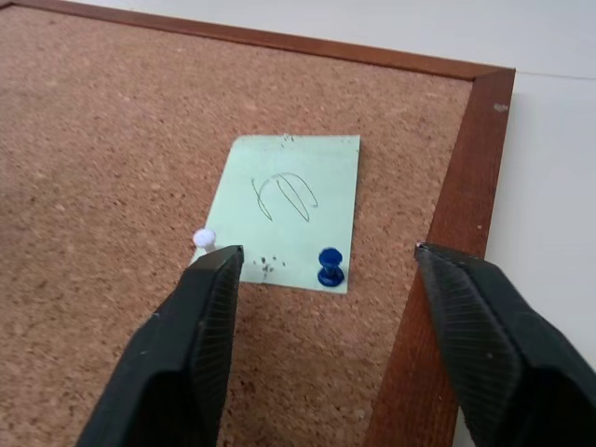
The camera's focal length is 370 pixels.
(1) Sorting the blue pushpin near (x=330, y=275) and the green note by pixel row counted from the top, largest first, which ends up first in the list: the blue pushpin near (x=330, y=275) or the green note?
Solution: The blue pushpin.
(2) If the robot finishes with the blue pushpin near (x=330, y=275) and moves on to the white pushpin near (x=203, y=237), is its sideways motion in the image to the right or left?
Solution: Left.
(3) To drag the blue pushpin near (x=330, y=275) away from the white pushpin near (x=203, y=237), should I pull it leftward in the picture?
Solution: No.
